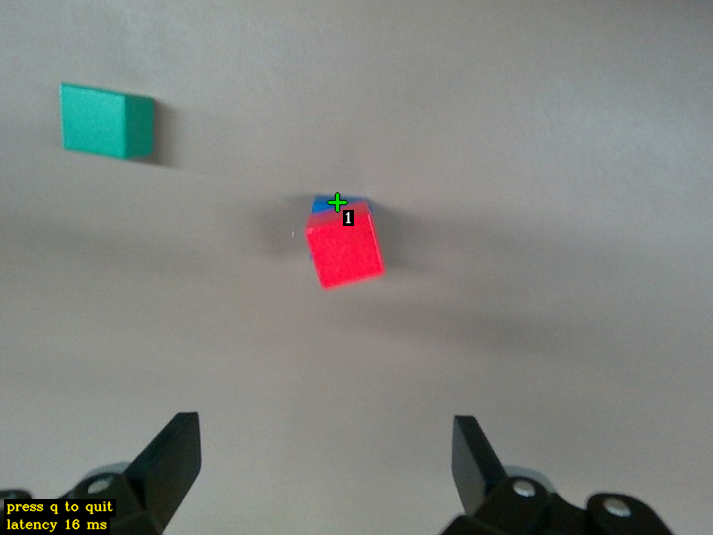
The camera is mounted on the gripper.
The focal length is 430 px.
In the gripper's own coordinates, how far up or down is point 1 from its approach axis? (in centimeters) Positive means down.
-9.3
